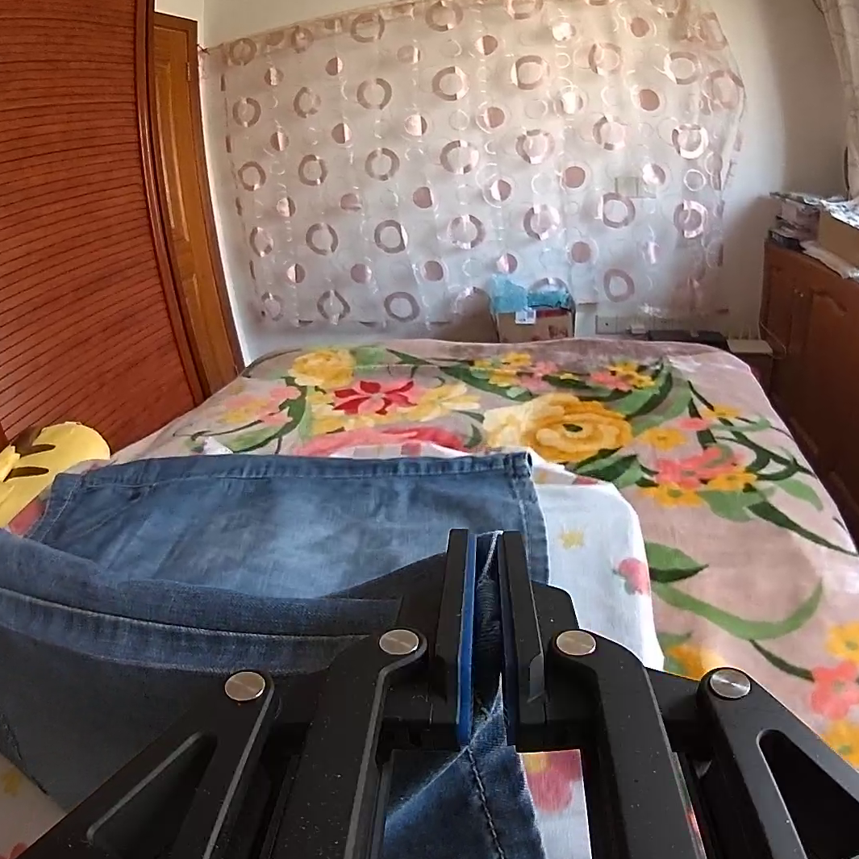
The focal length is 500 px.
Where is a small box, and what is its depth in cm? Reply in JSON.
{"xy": [552, 322], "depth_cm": 181.6}
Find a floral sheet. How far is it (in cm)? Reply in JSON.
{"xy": [754, 573], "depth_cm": 59.0}
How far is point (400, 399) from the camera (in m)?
1.18
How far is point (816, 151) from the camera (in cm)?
150.6
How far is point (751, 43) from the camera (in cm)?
135.2
